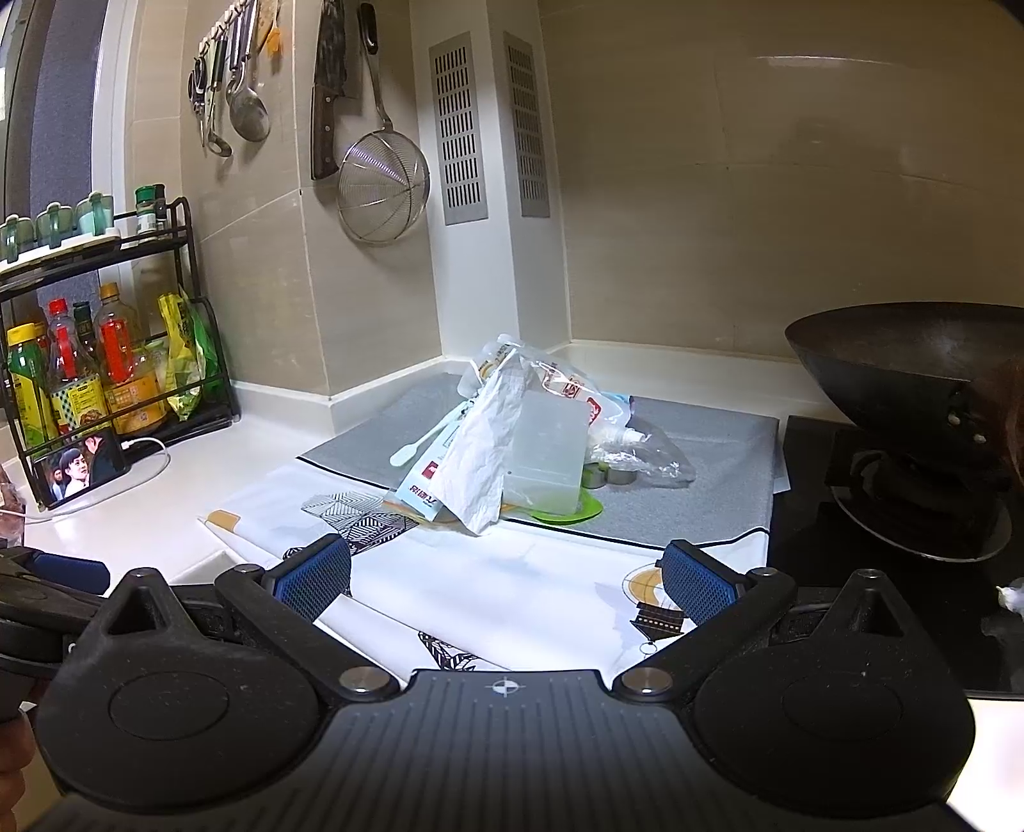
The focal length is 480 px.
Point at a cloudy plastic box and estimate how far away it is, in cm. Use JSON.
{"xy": [550, 447], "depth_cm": 38.7}
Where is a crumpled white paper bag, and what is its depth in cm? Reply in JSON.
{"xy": [475, 458], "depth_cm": 37.5}
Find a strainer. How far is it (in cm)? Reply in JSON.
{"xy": [381, 185], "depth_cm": 54.1}
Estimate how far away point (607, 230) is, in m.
0.668
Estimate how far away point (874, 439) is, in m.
0.318
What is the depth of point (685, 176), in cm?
57.0
